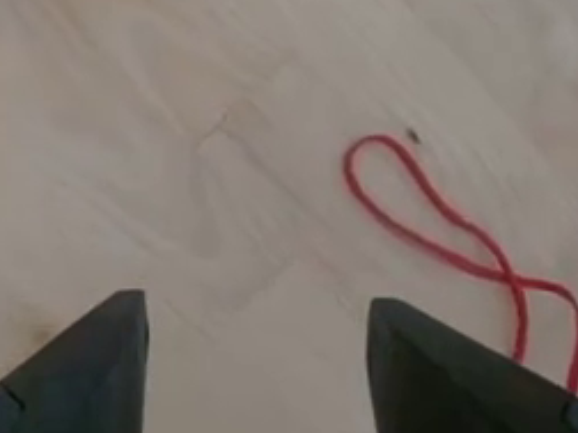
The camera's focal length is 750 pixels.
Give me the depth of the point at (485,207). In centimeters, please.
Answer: 25.2 cm
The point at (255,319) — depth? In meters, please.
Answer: 0.216 m
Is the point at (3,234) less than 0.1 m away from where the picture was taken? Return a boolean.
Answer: False
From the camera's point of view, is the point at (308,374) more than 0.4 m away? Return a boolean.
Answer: False
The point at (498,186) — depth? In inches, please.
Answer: 10.1 in
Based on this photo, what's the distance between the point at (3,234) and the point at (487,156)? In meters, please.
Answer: 0.158 m
